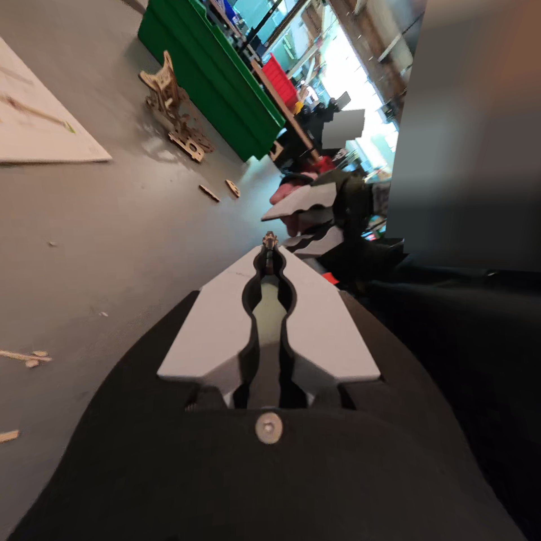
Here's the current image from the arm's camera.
Which one is closer up, point (86,174) or point (401,61)?
A: point (86,174) B: point (401,61)
Answer: A: point (86,174)
From the camera's point of view, is point (207,98) or point (333,240) farther away?
A: point (207,98) B: point (333,240)
Answer: A: point (207,98)
How much further away from here is point (380,205) than point (316,296)?
A: 9 cm B: 14 cm C: 19 cm
Answer: C: 19 cm
Depth to point (356,274), please.
A: 82 cm B: 45 cm C: 25 cm
Answer: B: 45 cm
how far between point (401,61) and point (207,98)
A: 186 cm B: 348 cm C: 652 cm D: 1222 cm
Answer: C: 652 cm
